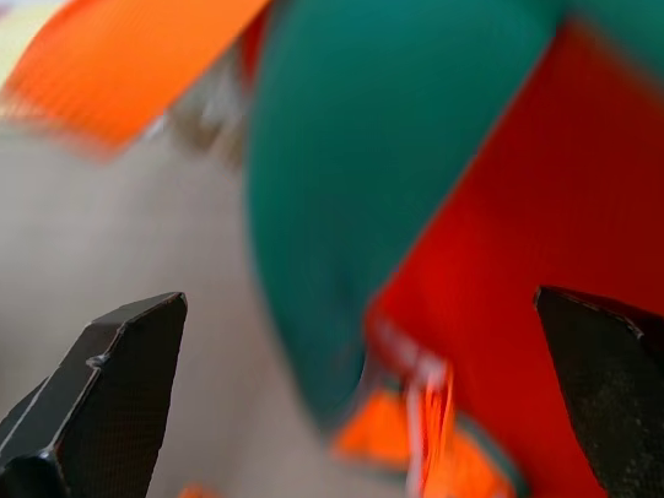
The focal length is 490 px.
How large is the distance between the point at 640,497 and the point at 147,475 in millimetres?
76

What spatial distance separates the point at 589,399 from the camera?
8.5 centimetres

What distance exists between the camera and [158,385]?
0.085 meters

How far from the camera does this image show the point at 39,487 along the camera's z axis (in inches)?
2.21

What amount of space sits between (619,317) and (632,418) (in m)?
0.016

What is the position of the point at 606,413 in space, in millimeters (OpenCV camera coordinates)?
(45, 27, 81)

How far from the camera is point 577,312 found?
89 mm

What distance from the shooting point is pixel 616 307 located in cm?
8.2

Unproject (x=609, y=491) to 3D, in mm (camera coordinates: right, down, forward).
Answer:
(44, 39, 78)

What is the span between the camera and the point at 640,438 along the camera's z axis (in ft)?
0.241

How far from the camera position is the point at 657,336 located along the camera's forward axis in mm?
73

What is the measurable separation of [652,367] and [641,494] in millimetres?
19

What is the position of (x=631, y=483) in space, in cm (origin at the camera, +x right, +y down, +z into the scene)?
(4.5, 3.6, 7.4)

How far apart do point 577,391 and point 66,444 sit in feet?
0.271

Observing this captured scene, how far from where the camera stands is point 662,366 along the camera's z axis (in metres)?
0.069

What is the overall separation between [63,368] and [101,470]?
1.5 centimetres

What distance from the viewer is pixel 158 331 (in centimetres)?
8.7

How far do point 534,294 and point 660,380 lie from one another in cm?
3.2
